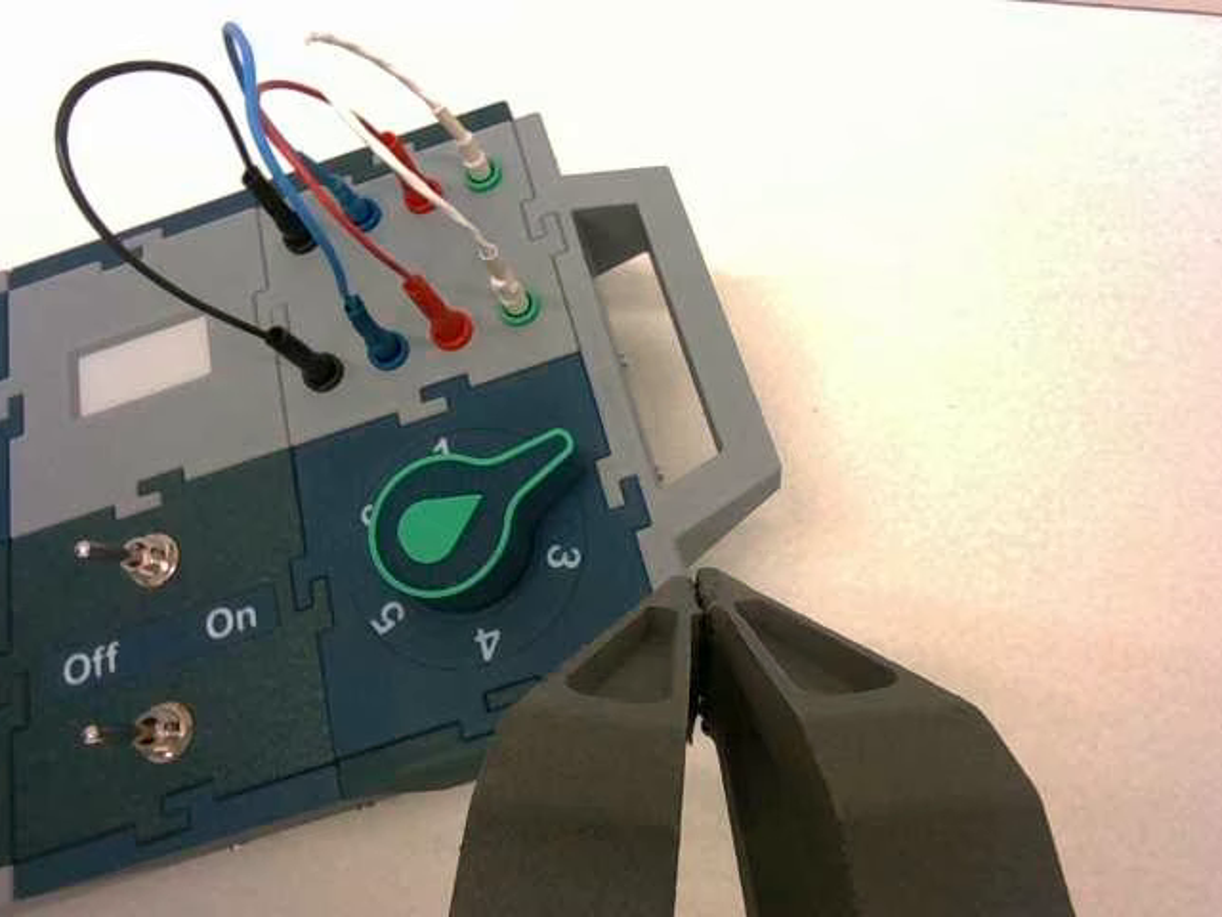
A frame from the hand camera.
I'd like to know the width of the knob @ (x=461, y=507). I need it in inches. Number only.
2.0
What's the range from the camera to the knob @ (x=461, y=507)? I need it in inches. Number only.
8.9
